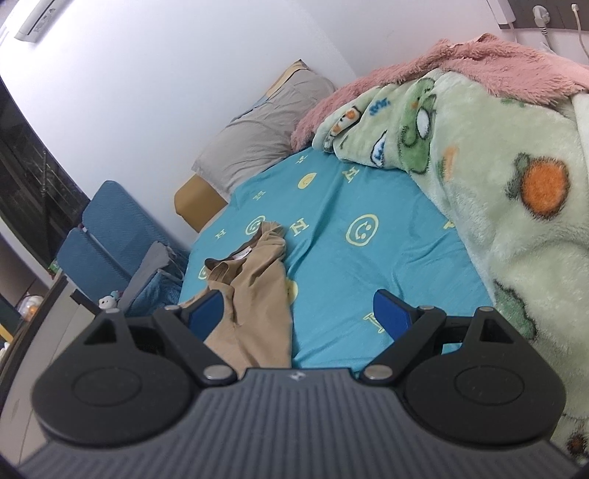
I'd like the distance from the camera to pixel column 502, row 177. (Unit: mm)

184 millimetres

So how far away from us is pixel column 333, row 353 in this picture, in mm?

329 millimetres

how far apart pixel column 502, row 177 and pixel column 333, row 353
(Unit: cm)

28.3 centimetres

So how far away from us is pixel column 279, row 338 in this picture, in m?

0.390 metres

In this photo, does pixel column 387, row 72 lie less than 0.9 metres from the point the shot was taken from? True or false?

True

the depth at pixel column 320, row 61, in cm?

113.8 centimetres

